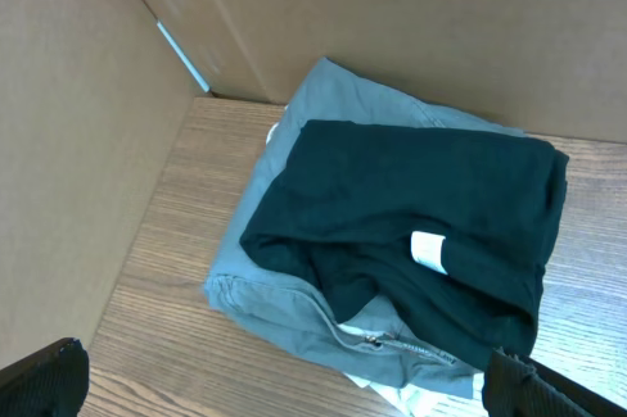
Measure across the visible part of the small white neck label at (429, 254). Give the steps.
True size: about 2.6 cm
Endpoints: (429, 234), (429, 267)
Apparent size = 267 - 234 = 33 px
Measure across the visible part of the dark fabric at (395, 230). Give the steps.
True size: about 23.3 cm
Endpoints: (261, 203), (545, 262)
Apparent size = sqrt((545 - 261)^2 + (262 - 203)^2) = 290 px
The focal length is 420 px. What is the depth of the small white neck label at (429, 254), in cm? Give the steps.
Distance = focal length * true size / apparent size = 420 * 2.6 / 33 = 33.1 cm
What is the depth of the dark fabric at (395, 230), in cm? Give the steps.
Distance = focal length * true size / apparent size = 420 * 23.3 / 290 = 33.7 cm
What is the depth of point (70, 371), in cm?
8.9
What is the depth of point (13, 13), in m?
0.340
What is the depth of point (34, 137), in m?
0.383
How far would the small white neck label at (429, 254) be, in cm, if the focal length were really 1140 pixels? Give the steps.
Distance = focal length * true size / apparent size = 1140 * 2.6 / 33 = 89.8 cm
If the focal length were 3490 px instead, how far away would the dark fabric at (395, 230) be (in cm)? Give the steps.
Distance = focal length * true size / apparent size = 3490 * 23.3 / 290 = 280.4 cm
